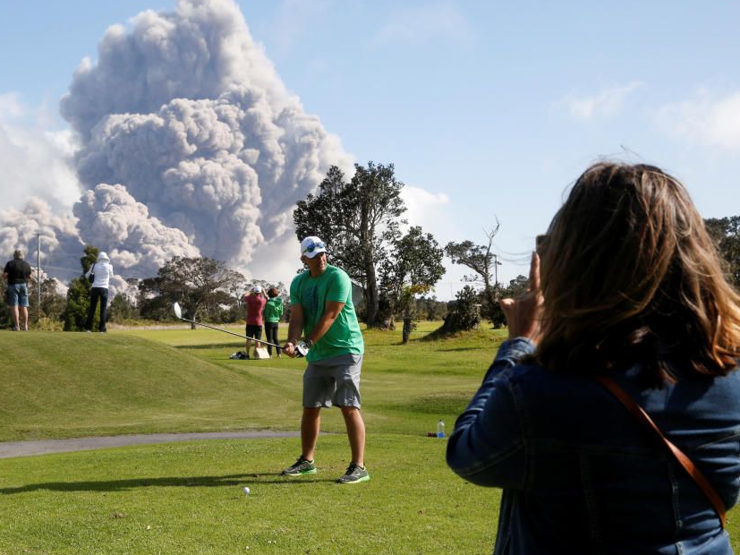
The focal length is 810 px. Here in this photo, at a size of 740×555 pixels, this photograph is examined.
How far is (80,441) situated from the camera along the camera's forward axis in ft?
41.8

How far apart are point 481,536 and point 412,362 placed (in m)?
27.4

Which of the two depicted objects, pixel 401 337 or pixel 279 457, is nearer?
pixel 279 457

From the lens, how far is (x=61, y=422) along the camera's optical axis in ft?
50.6

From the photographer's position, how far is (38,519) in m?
6.13

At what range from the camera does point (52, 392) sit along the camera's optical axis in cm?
1712

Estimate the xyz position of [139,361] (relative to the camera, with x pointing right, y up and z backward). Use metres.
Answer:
(-5.77, -2.09, -20.26)

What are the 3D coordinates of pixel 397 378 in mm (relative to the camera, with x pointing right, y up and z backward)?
(911, -3314, -26825)

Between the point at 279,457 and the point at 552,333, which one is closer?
the point at 552,333

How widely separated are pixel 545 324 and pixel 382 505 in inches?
194

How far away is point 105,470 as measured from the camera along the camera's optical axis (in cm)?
864

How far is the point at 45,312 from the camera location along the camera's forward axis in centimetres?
6390

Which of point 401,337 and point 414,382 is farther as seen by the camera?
point 401,337

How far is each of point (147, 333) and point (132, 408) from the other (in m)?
43.3

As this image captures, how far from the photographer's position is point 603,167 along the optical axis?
2.08 metres

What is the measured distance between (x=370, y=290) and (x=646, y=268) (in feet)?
205

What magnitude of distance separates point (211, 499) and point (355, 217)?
58.5 m

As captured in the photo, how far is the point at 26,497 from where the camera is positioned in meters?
7.07

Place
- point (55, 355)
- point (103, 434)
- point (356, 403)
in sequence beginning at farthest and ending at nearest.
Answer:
point (55, 355) > point (103, 434) > point (356, 403)

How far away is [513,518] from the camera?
81.8 inches

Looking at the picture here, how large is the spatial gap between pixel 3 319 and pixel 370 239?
2815cm

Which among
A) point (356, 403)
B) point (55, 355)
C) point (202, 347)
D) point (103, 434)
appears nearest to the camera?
point (356, 403)

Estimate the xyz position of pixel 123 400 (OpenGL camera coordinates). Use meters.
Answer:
(-5.43, -2.71, -17.82)
